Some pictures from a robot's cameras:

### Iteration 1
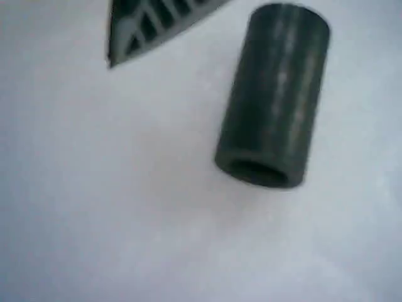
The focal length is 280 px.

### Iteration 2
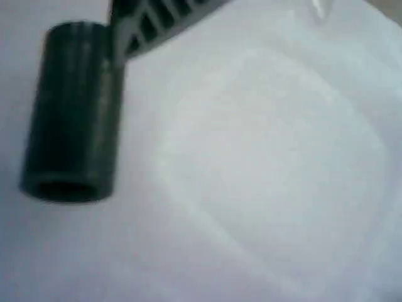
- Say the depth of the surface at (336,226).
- 18.1 cm
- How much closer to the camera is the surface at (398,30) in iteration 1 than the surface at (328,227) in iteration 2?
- 3.9 cm
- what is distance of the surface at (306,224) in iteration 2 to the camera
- 18.4 cm
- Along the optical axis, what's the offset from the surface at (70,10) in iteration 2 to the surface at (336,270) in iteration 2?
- 2.7 cm
